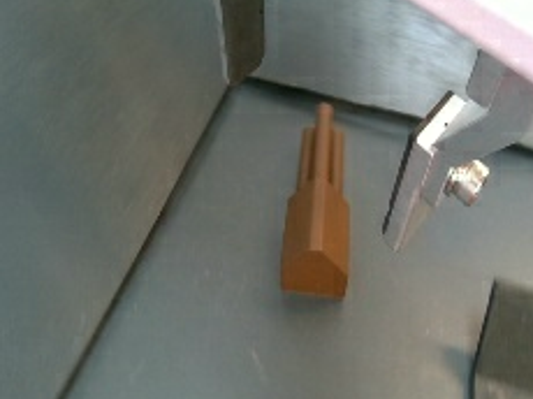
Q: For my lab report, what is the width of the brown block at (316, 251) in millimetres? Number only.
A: 34
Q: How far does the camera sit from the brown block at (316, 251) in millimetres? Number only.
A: 196
